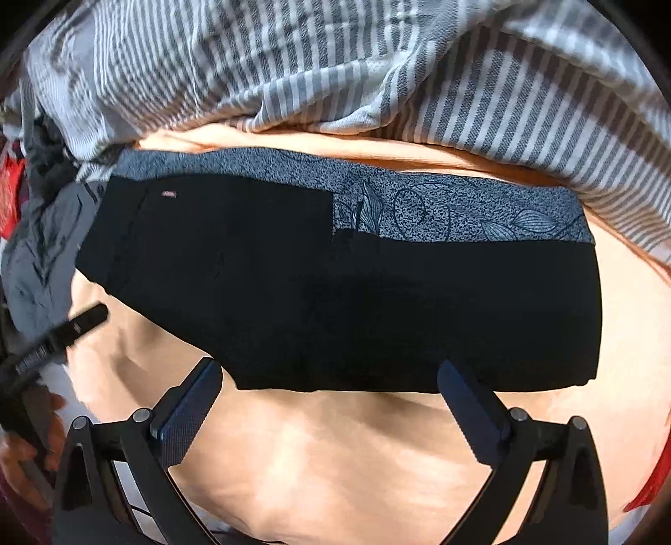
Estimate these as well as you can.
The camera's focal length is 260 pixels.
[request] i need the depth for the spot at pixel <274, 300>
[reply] 7.6in.
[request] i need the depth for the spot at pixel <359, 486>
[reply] 7.4in.
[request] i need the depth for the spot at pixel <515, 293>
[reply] 6.0in.
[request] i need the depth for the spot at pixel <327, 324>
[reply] 7.2in.
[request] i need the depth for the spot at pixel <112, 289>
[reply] 9.2in.
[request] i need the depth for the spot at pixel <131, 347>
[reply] 10.6in.
